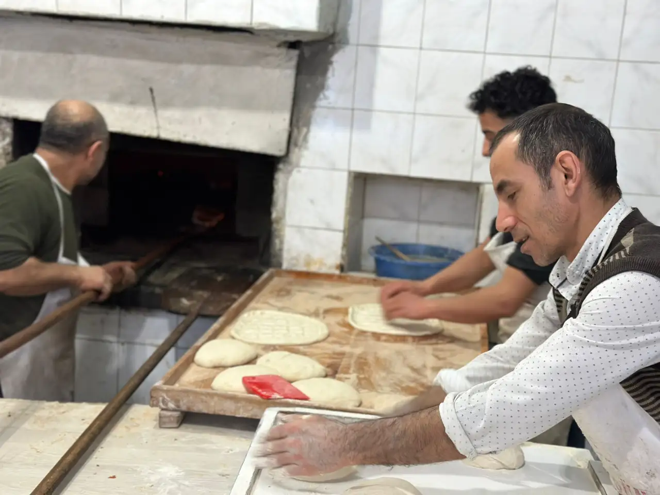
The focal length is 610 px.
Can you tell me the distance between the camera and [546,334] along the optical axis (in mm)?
1338

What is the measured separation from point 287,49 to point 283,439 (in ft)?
5.96

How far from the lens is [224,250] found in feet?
10.8

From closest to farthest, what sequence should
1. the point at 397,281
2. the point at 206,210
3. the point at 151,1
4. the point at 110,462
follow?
the point at 110,462 < the point at 151,1 < the point at 397,281 < the point at 206,210

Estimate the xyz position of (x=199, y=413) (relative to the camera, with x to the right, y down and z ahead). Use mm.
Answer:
(-382, 486, 1791)

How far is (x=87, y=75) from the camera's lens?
8.54ft

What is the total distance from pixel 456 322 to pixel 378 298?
54 centimetres

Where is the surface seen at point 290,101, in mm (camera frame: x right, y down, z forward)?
(-169, -618, 2590)

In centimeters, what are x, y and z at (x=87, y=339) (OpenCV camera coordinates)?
(-117, 44, 295)

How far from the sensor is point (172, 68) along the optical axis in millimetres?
2580

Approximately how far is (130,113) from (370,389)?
163 centimetres

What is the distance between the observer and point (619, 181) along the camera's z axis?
8.37 feet

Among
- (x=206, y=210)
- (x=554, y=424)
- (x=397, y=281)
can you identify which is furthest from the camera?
(x=206, y=210)

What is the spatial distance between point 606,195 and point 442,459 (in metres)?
0.55

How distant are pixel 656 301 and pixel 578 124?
332 millimetres

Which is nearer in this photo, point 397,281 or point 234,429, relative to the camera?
point 234,429

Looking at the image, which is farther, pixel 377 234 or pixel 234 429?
pixel 377 234

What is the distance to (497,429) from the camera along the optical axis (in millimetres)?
1044

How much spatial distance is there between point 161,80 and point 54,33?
1.57 feet

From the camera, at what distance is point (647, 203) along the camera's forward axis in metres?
2.58

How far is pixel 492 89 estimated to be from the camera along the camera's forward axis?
198 centimetres

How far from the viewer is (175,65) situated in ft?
8.46

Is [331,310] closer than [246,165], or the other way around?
[331,310]
